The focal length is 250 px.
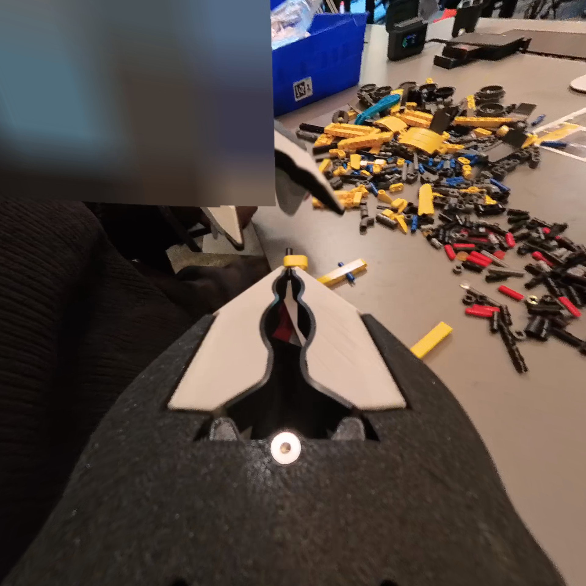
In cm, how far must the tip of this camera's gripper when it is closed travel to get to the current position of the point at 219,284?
25.5

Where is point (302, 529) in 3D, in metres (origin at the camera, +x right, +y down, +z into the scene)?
(0.002, 0.040, 0.041)

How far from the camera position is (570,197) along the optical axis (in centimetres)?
23.4

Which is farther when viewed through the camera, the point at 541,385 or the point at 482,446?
the point at 541,385

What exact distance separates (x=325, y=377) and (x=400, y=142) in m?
0.370

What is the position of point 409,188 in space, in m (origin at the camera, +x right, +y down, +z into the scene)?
(0.138, -0.124, 0.290)

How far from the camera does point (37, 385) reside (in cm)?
15.6

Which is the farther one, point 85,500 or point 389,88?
point 389,88

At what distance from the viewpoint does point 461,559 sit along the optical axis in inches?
1.52

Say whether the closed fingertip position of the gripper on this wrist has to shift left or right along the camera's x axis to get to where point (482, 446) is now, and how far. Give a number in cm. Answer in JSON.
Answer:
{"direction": "right", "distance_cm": 4.4}

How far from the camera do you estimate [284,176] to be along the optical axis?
222 mm

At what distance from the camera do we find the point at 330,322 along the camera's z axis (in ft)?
0.304

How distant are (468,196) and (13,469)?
0.395 meters

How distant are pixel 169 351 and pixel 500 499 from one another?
90 millimetres

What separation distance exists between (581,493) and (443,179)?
11.22 inches

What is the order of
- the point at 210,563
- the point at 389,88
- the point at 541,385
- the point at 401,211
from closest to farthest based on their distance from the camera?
the point at 210,563, the point at 541,385, the point at 401,211, the point at 389,88

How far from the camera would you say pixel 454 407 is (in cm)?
6.4

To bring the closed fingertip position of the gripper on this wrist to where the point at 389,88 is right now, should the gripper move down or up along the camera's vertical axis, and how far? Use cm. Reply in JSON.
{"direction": "up", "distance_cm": 35.8}

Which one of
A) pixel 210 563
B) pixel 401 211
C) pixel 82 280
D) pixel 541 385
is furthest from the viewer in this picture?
pixel 401 211

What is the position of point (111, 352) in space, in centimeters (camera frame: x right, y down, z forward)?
(-15.7, 5.1, 21.3)

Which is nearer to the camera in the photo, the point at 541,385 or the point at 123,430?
the point at 123,430

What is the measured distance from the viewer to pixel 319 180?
19.3 cm

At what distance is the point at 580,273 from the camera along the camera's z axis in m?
0.180

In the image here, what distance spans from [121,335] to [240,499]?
237 millimetres

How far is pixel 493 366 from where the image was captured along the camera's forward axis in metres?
0.162

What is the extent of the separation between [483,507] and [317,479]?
0.032 metres

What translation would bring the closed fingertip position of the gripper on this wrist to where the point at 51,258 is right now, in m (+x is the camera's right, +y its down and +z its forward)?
(-0.187, -0.012, 0.038)
